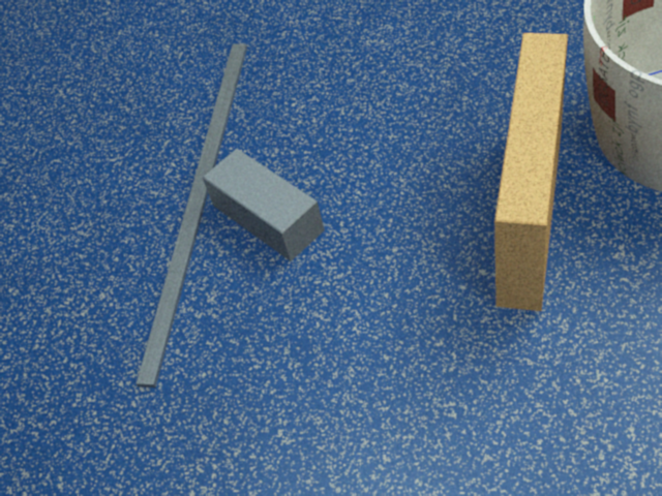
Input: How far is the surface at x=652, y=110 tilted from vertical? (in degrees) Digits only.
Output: 4
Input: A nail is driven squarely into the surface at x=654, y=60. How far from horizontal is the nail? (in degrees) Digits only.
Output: 13
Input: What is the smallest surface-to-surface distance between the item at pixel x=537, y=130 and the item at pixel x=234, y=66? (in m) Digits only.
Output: 0.194
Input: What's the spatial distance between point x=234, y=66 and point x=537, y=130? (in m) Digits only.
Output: 0.272
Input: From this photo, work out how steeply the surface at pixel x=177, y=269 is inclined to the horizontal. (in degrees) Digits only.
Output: 0
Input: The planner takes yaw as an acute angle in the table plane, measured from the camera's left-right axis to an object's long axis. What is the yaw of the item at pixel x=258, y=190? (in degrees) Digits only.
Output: 44
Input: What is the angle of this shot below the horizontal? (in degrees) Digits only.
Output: 53
